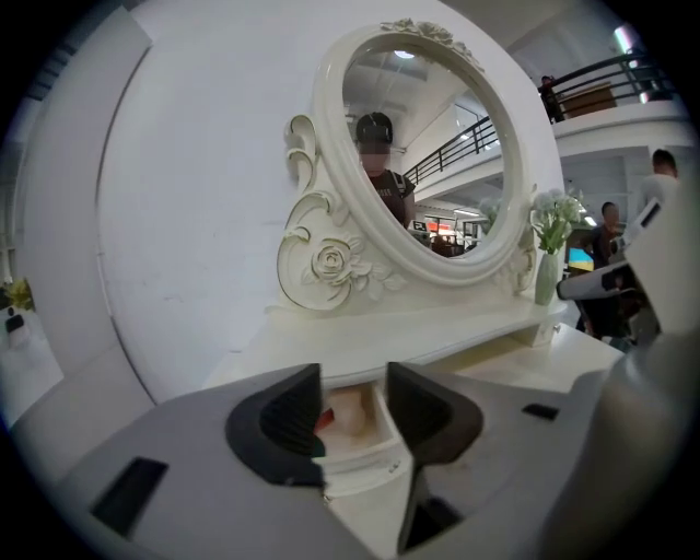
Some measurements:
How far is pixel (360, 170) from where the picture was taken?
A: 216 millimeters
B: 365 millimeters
A
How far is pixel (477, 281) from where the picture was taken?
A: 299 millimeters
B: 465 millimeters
A
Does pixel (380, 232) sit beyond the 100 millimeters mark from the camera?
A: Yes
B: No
A
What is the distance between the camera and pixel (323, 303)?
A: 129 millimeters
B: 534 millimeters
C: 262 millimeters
C
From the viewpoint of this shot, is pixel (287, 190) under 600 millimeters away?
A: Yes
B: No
A
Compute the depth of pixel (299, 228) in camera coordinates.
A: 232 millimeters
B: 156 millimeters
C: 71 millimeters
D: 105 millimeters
A
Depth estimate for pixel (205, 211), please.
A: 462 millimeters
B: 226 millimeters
B
